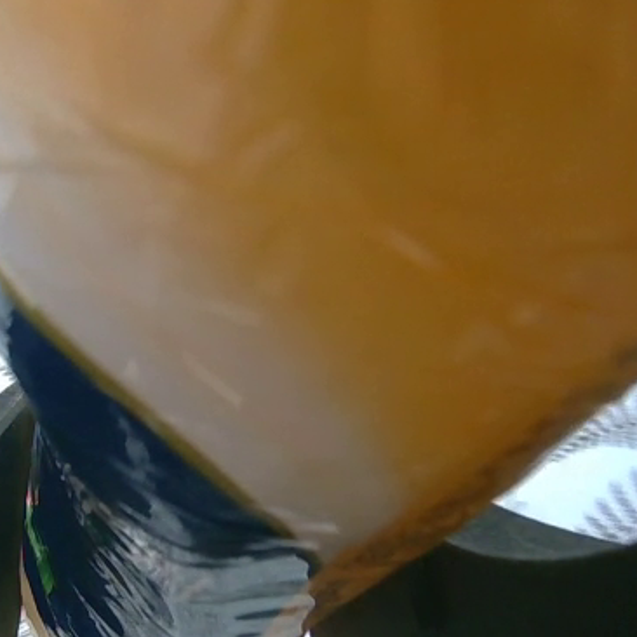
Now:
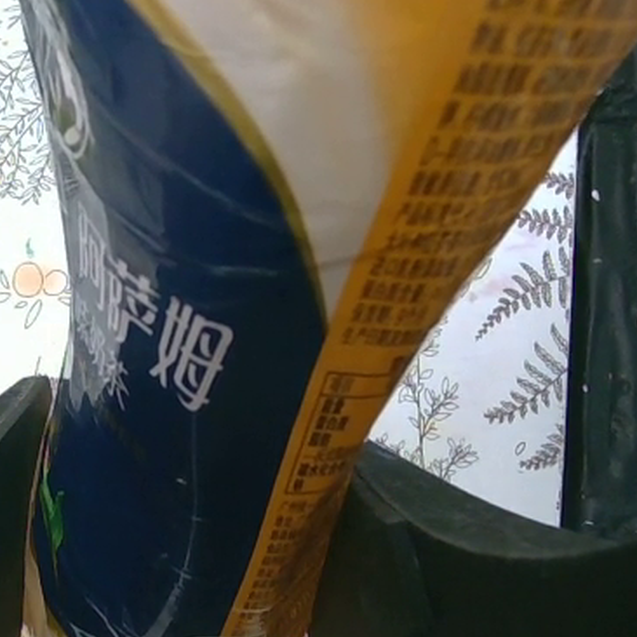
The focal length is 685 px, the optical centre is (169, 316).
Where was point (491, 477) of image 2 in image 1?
hidden
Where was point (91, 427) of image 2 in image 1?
moved
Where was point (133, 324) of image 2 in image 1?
moved
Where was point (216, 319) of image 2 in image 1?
moved
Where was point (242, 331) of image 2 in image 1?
moved
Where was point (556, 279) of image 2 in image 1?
out of view
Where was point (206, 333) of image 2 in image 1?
moved
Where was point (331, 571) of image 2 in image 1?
on the gripper
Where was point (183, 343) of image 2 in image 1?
moved
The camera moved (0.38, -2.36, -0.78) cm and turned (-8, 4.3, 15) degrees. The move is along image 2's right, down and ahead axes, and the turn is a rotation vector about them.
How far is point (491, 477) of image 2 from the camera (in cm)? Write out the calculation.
In image 1: hidden, so can't triangulate
Depth by eye ≈ 23.4 cm
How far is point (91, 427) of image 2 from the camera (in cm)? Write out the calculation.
In image 1: it moved, so can't triangulate
Depth by eye ≈ 8.4 cm
